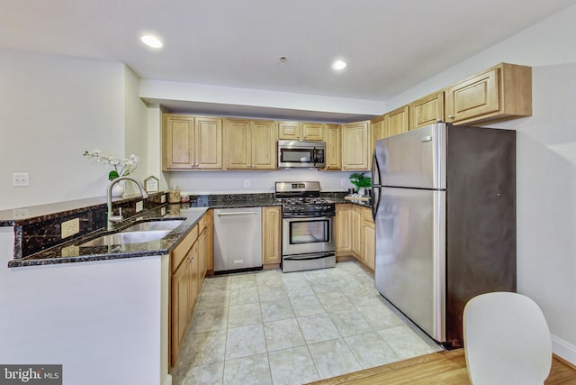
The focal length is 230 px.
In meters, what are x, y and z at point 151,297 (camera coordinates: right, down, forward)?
(-0.74, 0.57, 1.25)

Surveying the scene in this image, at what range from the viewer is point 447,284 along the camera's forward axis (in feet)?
5.66

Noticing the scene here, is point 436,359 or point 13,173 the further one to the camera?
point 13,173

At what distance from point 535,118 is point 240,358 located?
115 inches

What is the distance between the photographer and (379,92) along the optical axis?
326 centimetres

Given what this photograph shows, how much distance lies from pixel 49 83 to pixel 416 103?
12.9 feet

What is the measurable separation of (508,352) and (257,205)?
8.53 feet

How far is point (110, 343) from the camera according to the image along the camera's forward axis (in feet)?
3.93

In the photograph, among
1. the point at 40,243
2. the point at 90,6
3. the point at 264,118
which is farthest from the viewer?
the point at 264,118

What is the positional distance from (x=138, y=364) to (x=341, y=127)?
142 inches

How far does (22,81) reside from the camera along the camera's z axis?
2.26 metres

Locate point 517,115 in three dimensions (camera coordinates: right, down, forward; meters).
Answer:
(1.84, -0.61, 1.83)

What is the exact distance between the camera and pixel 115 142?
2.47 metres

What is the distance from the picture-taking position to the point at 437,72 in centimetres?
267

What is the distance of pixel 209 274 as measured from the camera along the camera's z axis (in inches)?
120

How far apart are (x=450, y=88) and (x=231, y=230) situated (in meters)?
2.89

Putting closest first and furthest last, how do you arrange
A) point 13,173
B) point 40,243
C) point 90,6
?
point 40,243
point 90,6
point 13,173

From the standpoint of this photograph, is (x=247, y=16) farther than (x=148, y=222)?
No

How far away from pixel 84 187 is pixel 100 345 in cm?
190

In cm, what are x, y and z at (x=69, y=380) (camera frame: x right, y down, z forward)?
(-111, 96, 117)

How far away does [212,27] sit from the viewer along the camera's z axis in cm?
187

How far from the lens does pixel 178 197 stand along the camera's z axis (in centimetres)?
335
